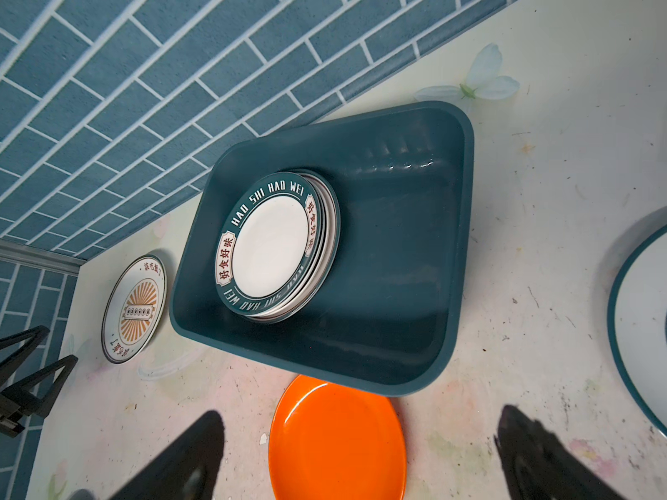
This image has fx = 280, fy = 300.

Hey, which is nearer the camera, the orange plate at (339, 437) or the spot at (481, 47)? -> The orange plate at (339, 437)
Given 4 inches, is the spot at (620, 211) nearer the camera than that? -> No
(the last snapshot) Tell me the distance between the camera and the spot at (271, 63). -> 16.0 inches
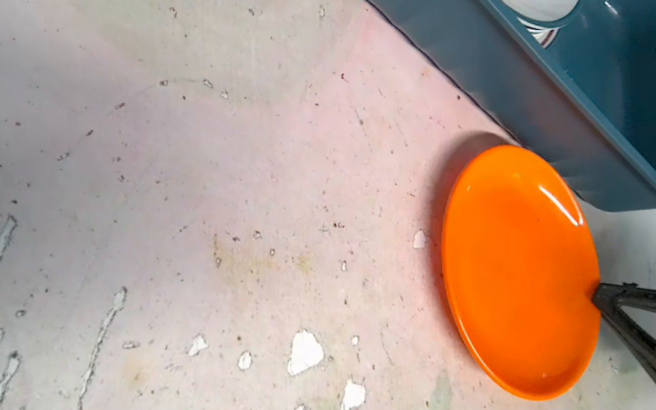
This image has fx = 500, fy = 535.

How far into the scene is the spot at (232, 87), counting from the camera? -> 9.6 inches
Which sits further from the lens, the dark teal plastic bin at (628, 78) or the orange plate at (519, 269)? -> The dark teal plastic bin
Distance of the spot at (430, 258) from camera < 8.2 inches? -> No
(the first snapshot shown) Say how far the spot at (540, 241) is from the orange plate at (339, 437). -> 10.4 inches
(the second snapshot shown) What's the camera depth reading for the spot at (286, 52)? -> 10.5 inches
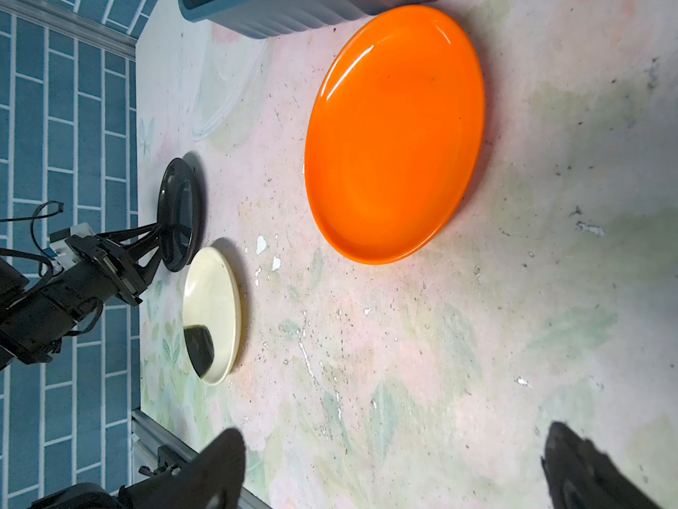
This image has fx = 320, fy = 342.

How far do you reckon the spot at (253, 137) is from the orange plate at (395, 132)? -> 8.3 inches
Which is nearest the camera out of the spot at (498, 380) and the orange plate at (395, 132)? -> The spot at (498, 380)
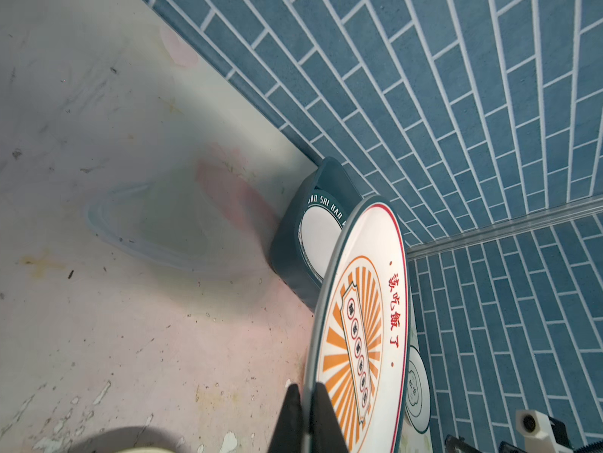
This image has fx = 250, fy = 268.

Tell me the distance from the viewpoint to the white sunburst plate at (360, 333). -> 6.5 inches
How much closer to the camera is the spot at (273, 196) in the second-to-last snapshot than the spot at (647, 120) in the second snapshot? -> 4.2 inches
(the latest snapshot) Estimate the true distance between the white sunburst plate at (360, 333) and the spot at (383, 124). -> 17.4 inches
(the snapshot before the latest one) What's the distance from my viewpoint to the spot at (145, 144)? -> 27.3 inches
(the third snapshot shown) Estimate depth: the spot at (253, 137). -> 14.7 inches
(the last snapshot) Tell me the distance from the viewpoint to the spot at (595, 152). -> 20.8 inches
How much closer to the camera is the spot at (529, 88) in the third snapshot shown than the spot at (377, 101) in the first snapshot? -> 10.0 inches
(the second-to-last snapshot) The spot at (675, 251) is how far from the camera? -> 4.3 inches
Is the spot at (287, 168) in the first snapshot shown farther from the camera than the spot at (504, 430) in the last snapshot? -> No
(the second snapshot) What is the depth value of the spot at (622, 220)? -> 18.3 inches
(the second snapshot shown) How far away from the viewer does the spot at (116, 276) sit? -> 7.8 inches
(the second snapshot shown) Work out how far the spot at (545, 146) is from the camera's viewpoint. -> 14.3 inches
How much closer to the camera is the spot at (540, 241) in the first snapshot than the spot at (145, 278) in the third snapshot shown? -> 9.8 inches
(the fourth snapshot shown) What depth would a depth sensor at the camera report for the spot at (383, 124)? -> 20.0 inches
